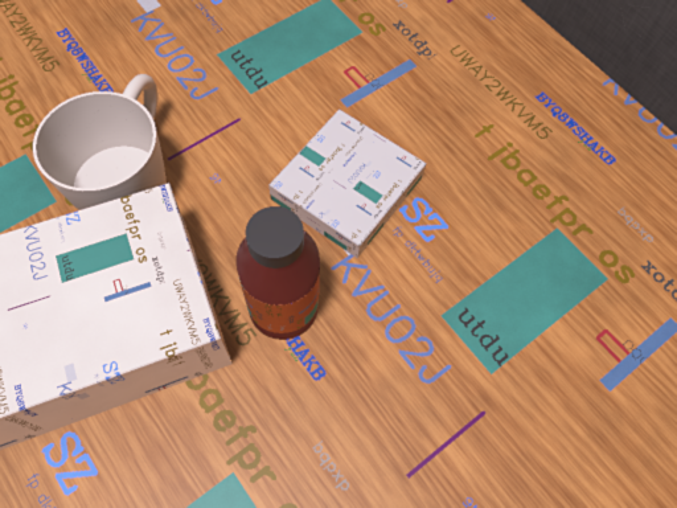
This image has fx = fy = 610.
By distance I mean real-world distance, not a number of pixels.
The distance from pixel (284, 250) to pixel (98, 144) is 0.216 m.
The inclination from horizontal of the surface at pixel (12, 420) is 89 deg.
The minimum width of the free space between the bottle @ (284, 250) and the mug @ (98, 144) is 0.089 m.
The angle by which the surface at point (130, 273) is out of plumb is 90 deg.
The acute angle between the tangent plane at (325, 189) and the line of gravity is 90 deg.
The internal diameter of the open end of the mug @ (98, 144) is 0.073 m.
